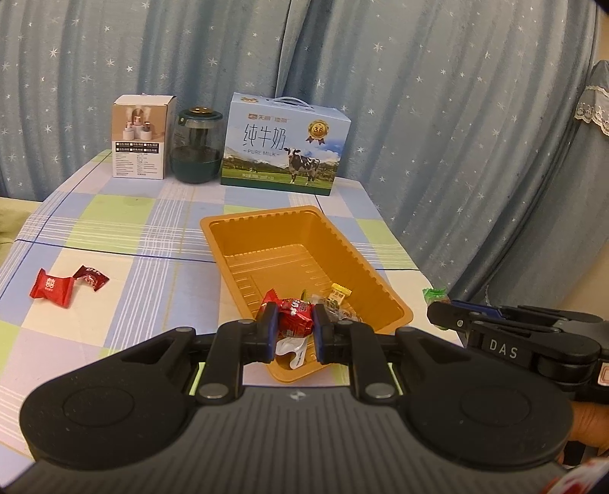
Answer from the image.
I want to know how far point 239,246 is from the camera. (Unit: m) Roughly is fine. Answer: I'd say 0.46 metres.
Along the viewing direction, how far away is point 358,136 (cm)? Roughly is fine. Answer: It's 82 centimetres away.
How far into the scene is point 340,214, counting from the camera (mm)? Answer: 655 millimetres.
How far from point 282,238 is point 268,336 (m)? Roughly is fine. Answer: Just about 0.40 metres.
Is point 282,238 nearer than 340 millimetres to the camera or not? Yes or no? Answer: No.
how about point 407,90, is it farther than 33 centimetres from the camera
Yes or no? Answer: Yes.
